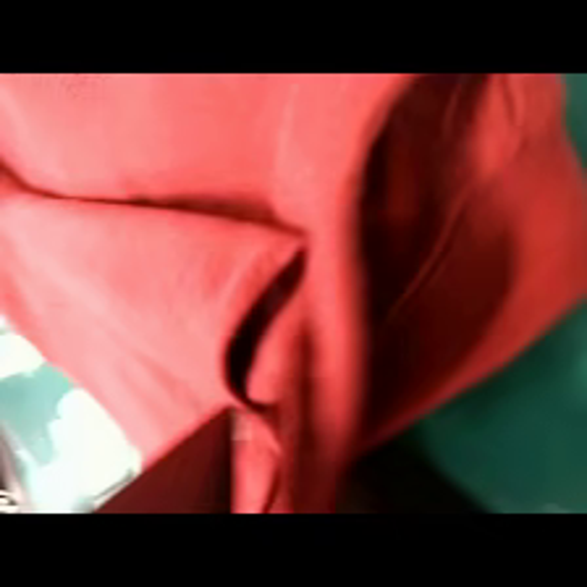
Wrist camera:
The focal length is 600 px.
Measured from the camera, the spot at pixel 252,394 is 0.150 m away.
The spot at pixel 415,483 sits 0.112 m from the camera.
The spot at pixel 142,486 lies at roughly 0.114 m from the camera.
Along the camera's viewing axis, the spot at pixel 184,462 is 0.122 m out.
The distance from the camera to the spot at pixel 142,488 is 0.113 m.
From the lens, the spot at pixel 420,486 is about 0.111 m away.
